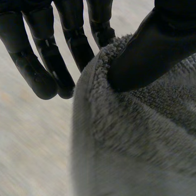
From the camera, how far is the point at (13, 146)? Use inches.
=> about 20.3 inches
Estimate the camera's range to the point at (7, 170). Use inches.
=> about 19.9 inches
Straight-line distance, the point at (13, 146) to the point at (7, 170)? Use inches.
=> about 3.1 inches
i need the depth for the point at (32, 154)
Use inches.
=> about 20.6 inches
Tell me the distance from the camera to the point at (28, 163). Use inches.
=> about 20.4 inches
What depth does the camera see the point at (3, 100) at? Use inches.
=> about 20.6 inches
